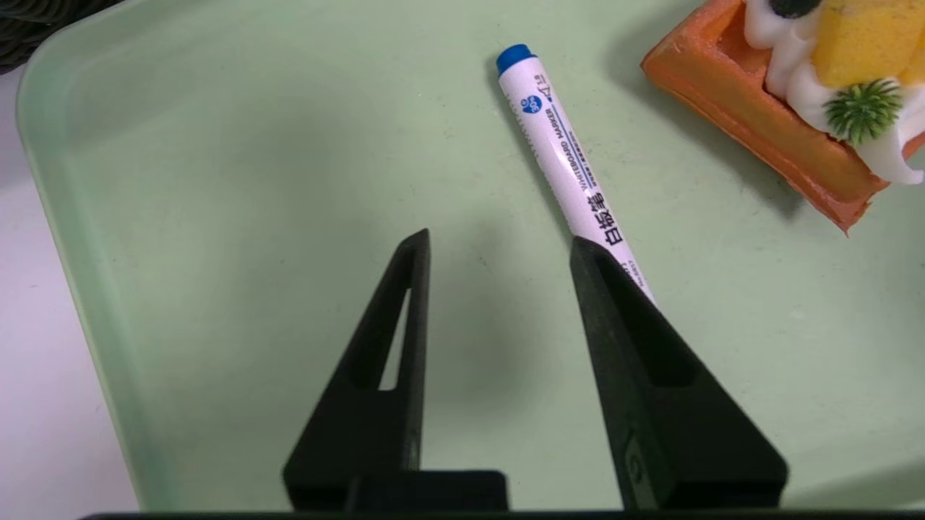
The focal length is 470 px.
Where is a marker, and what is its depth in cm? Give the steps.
Position in the image: (528, 89)
Edge pixels: (552, 189), (590, 170)
Apparent size = √((590 - 552)² + (189 - 170)²) = 42 px
Actual size ≈ 1.4 cm
Distance from the camera = focal length · actual size / apparent size = 470 · 1.4 / 42 = 15.7 cm
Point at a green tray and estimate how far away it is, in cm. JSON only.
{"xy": [258, 134], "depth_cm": 18.8}
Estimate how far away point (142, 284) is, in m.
0.19
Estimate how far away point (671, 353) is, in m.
0.09
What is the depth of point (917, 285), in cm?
16.2
